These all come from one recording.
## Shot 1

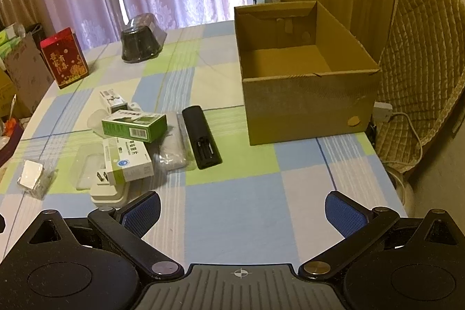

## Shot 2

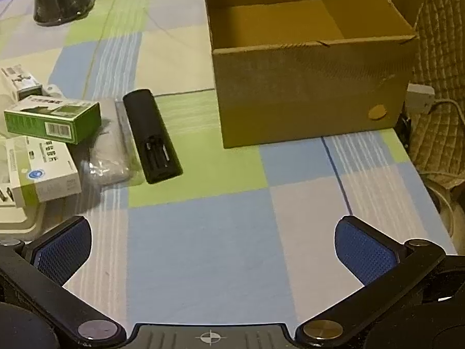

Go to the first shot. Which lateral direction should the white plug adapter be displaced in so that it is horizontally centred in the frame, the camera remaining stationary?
Right
